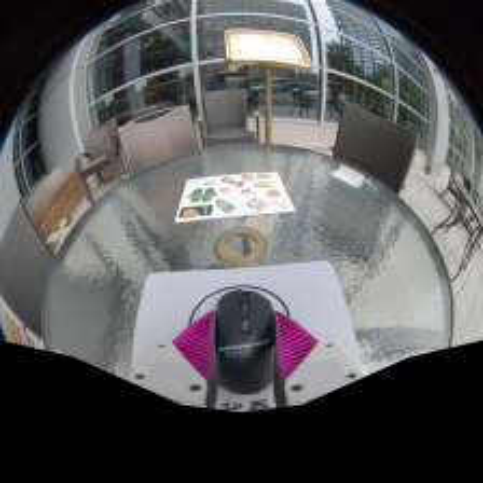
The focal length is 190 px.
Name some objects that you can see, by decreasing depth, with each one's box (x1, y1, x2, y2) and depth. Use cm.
black metal chair: [198, 88, 259, 147]; 187.6 cm
black metal chair: [75, 119, 121, 203]; 187.6 cm
black metal chair: [334, 104, 416, 194]; 78.4 cm
sticker sheet: [175, 172, 295, 222]; 37.3 cm
beige tape roll: [213, 226, 267, 267]; 26.4 cm
white paper sheet: [132, 261, 360, 369]; 21.6 cm

